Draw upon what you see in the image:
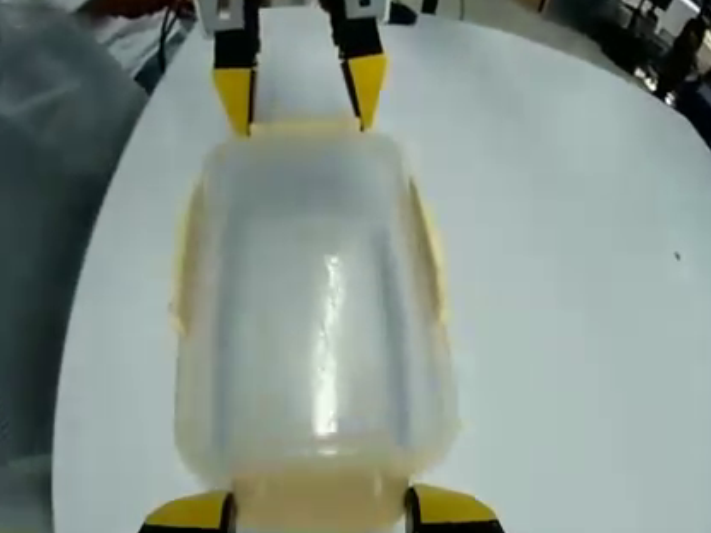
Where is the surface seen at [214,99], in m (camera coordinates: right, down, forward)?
(-0.138, -0.178, 0.328)

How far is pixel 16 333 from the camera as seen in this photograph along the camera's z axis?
0.549 ft

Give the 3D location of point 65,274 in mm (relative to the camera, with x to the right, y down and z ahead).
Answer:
(-233, -3, 226)

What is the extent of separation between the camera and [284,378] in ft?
0.578

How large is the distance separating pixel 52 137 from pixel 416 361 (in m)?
0.342

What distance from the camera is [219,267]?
0.215 metres

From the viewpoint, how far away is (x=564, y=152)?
1.138 feet

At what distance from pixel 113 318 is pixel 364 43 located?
0.761 feet

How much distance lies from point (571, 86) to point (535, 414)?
533 millimetres

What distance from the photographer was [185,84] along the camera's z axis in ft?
1.133

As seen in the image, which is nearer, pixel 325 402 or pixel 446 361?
pixel 325 402

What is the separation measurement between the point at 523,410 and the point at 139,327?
0.255 m

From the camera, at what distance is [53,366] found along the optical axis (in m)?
0.193

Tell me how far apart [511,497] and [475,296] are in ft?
0.441

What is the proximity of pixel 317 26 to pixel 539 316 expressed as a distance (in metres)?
0.472

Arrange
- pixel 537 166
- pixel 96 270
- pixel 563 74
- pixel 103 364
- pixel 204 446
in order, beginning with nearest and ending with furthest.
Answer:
pixel 204 446
pixel 103 364
pixel 96 270
pixel 537 166
pixel 563 74

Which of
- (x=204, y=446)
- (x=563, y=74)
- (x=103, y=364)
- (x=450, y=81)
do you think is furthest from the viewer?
(x=563, y=74)

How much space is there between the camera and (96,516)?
0.136 metres

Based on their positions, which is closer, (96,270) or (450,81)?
(96,270)

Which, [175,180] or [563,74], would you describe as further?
[563,74]

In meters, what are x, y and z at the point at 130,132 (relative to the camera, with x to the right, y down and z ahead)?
(-0.232, -0.154, 0.316)

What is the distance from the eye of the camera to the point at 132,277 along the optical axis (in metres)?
0.219

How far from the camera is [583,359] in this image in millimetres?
224
